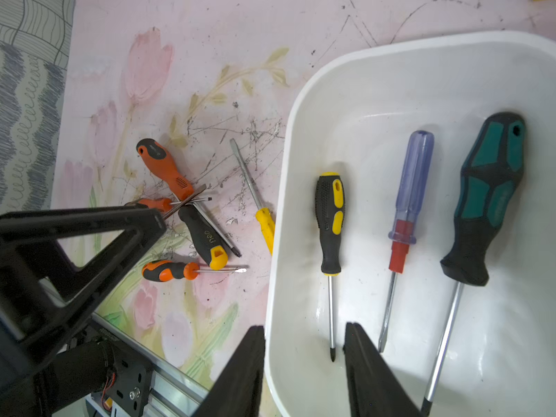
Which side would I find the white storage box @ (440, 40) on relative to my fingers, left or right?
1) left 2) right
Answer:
2
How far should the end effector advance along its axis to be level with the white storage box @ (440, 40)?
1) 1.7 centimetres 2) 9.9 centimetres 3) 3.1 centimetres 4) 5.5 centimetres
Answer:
2
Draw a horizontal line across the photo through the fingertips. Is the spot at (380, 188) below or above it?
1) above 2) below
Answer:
1
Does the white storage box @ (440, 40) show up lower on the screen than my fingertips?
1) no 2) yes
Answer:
1
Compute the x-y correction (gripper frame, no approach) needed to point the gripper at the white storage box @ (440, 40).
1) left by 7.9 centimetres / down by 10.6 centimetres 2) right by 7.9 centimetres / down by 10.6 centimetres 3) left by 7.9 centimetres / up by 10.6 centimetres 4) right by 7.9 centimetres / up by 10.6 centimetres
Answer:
4
